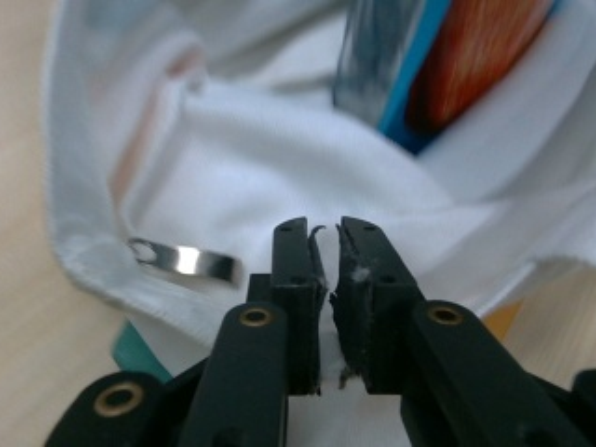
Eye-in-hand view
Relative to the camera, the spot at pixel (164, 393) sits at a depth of 6.1 centimetres.
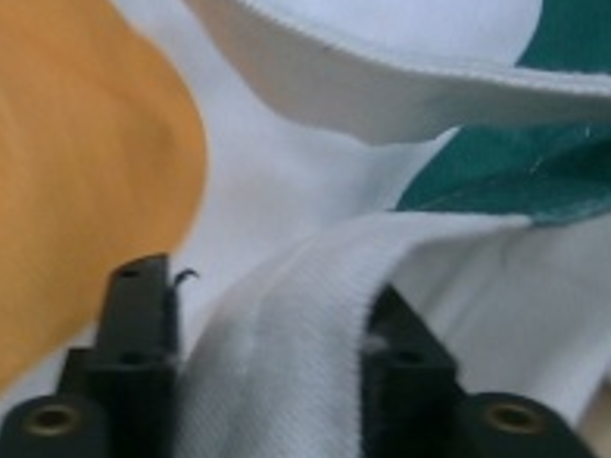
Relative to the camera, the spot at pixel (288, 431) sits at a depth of 7.9 centimetres.
